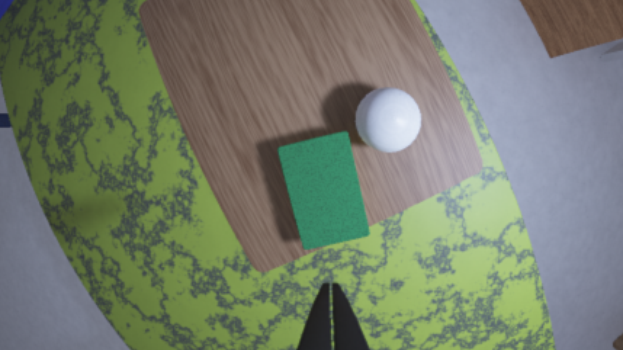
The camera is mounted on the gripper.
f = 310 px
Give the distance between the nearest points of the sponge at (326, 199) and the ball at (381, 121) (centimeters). around 1 centimeter
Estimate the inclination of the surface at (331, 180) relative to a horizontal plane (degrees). around 0°
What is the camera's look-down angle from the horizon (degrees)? around 82°
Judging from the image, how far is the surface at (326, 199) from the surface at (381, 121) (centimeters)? around 10 centimeters
